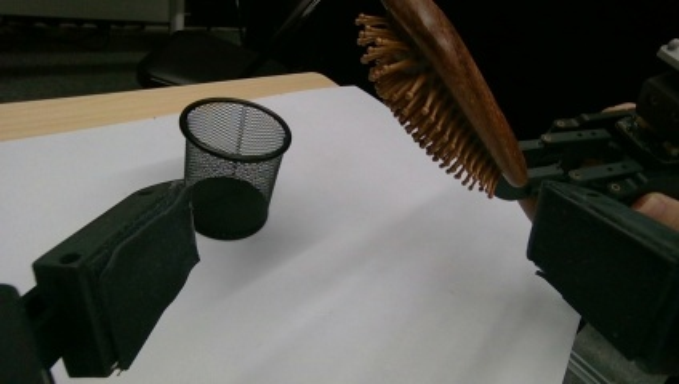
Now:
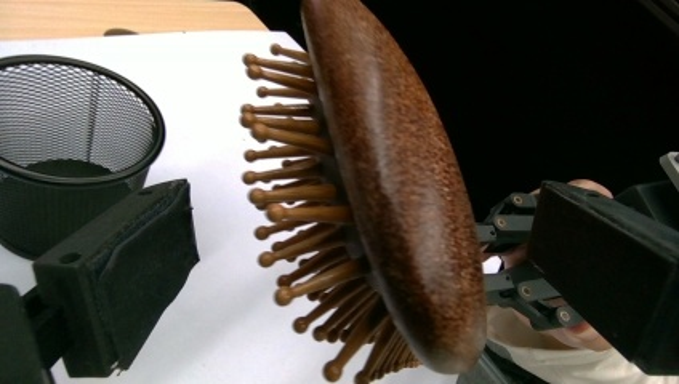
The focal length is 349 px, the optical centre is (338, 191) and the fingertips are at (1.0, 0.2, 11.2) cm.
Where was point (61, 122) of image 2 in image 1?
[223, 138]
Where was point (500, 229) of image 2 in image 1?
[547, 142]
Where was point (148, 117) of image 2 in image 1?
[277, 129]
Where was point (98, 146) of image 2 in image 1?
[244, 148]
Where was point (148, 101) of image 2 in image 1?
[278, 118]
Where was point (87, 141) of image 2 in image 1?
[237, 146]
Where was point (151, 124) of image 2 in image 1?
[280, 132]
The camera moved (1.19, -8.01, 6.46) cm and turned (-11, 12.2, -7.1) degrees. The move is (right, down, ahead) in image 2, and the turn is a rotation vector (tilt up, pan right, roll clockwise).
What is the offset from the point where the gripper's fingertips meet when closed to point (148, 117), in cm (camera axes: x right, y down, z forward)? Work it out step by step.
In image 1: (277, 129)
Lens distortion: small
Corrected for the turn = (277, 129) rotated by (11, -12.2, 7.1) degrees = (204, 37)
Disparity in y = 37 - 117 = -80 px
Pixels from centre = 37 - 191 = -154 px
Depth = (focal length * move down - pixels from centre * move ahead) / disparity = (349 * (-8.01) - (-154) * 6.46) / (-80) = (-2795.49 - (-994.84)) / (-80) = -1800.65 / (-80) = 22.5 cm
Right of the camera ≈ -12.4 cm
Down from the camera ≈ -4.8 cm
Offset = (right, down, depth) - fingertips = (-12.4, -4.8, 22.5) - (1.0, 0.2, 11.2) = (-13.4, -5.0, 11.3) cm
Would the fingertips close on that exact spot? no
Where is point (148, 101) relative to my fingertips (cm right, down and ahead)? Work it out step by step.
In image 1: (278, 118)
Lens distortion: small
Corrected for the turn = (278, 118) rotated by (11, -12.2, 7.1) degrees = (206, 24)
Disparity in y = 24 - 101 = -77 px
Pixels from centre = 24 - 191 = -167 px
Depth = (focal length * move down - pixels from centre * move ahead) / disparity = (349 * (-8.01) - (-167) * 6.46) / (-77) = (-2795.49 - (-1078.82)) / (-77) = -1716.67 / (-77) = 22.3 cm
Right of the camera ≈ -12.3 cm
Down from the camera ≈ -5.8 cm
Offset = (right, down, depth) - fingertips = (-12.3, -5.8, 22.3) - (1.0, 0.2, 11.2) = (-13.3, -6.0, 11.1) cm
Would the fingertips close on that exact spot? no
